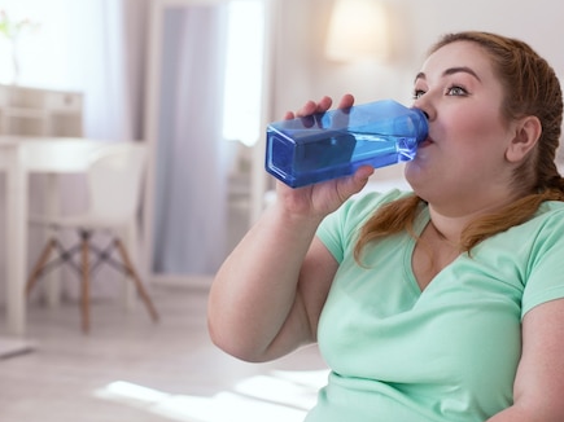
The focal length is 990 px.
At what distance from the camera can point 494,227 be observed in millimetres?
1070

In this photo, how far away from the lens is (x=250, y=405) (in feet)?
9.09

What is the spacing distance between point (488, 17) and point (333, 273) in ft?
14.3

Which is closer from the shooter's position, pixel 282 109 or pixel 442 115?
pixel 442 115

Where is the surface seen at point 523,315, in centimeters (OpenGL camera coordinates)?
(24, -10, -98)

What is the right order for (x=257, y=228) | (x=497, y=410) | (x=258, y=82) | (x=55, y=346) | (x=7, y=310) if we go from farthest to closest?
1. (x=258, y=82)
2. (x=7, y=310)
3. (x=55, y=346)
4. (x=257, y=228)
5. (x=497, y=410)

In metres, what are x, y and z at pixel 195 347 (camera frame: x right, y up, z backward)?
(-0.32, -0.51, -3.67)

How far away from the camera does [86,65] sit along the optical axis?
16.0 ft

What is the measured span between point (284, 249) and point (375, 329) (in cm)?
15

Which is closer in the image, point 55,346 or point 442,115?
point 442,115

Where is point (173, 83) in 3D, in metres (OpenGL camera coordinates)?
(-0.59, 0.69, -5.40)

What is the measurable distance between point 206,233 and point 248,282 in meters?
4.26

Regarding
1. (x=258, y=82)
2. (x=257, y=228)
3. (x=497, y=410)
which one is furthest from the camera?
(x=258, y=82)

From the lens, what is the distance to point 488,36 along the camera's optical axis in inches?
43.8

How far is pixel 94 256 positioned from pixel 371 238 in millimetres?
3959

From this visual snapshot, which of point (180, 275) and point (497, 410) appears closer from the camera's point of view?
point (497, 410)

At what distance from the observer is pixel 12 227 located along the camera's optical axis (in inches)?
149

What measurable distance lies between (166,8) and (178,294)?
1567mm

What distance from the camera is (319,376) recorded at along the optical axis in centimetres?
318

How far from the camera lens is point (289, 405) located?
2.77 meters

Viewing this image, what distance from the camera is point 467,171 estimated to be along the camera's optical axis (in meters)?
1.09

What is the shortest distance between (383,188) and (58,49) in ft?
5.99

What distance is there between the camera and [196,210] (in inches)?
212
